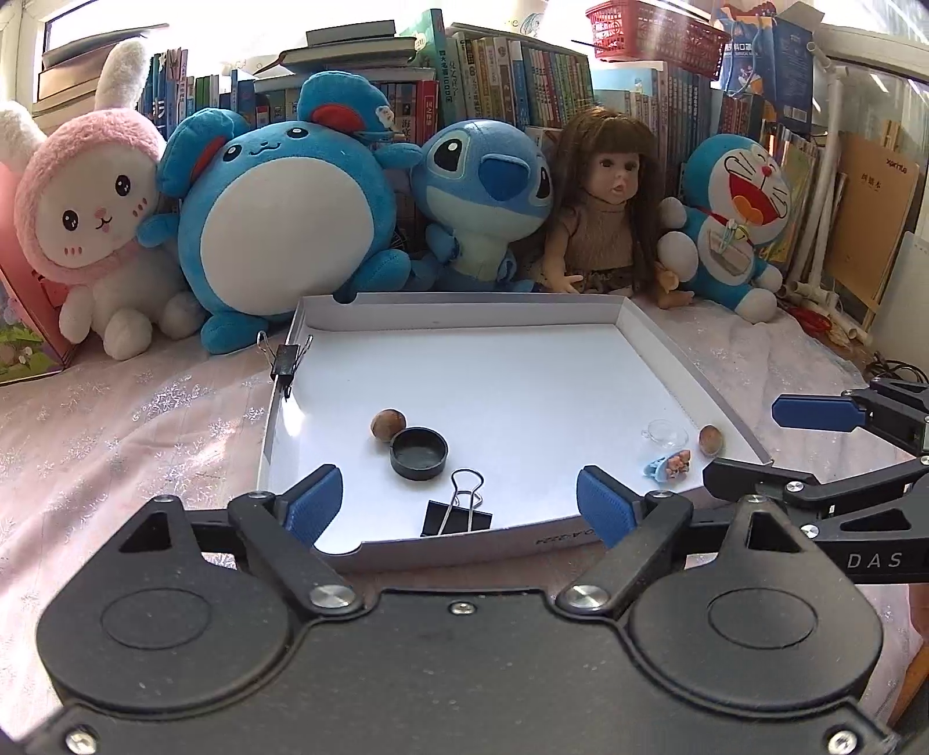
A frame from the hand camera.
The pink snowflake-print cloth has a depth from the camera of 0.247 m.
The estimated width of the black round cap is 0.034 m.
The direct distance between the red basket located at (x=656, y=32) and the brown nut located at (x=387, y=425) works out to 0.619 m.
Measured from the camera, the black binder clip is 0.204 m away.
